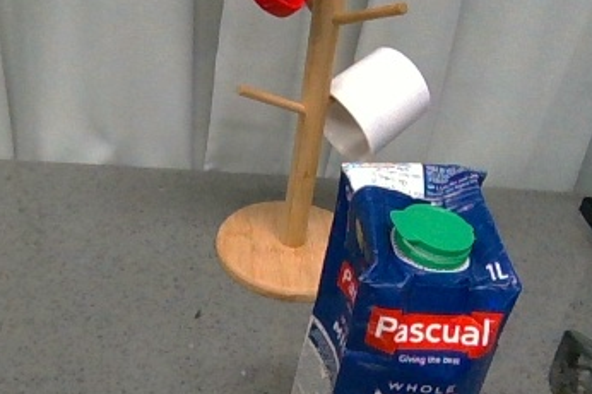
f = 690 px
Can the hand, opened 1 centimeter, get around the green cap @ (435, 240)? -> no
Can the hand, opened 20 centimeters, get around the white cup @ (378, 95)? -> yes
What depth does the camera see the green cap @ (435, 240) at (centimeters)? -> 27.2 centimeters
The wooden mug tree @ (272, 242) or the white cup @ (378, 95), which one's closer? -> the white cup
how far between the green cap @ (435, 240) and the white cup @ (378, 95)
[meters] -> 0.262 meters
